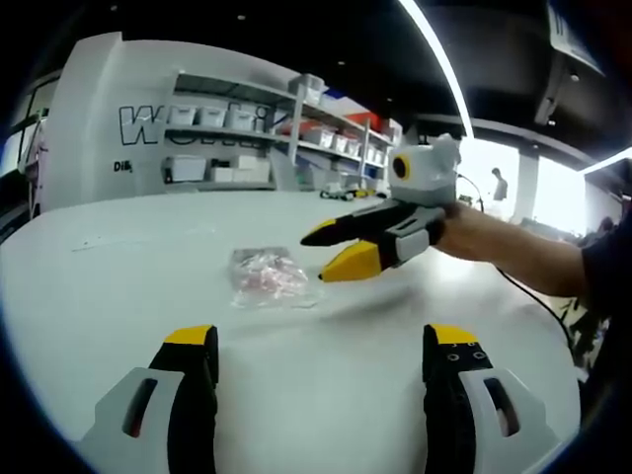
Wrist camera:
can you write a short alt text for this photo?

a hand-held gripper reaches over a white table beside a small clear plastic packet, with storage shelves behind.

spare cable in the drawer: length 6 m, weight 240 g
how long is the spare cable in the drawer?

the spare cable is 6 m long.

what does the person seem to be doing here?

reaching for a plastic packet with a gripper

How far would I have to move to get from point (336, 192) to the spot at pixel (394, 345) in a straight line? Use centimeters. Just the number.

97

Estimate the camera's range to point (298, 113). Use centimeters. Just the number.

216

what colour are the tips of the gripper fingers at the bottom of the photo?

yellow

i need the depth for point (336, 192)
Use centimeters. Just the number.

107

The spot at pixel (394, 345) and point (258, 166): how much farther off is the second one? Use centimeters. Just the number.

196

